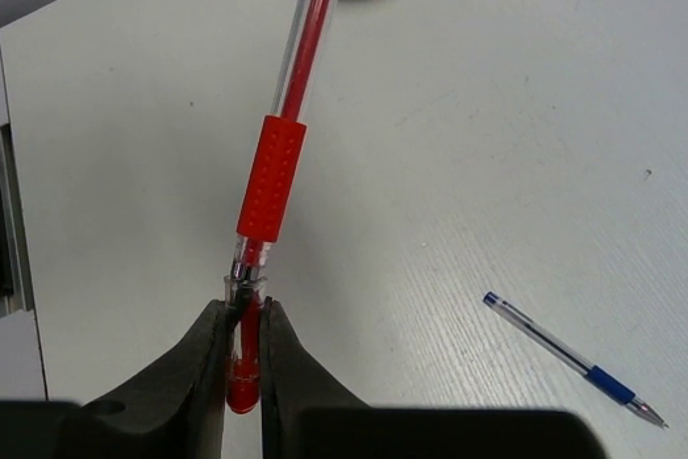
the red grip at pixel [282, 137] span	2.8 cm
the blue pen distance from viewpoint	34.9 cm
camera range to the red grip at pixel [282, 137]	11.8 cm
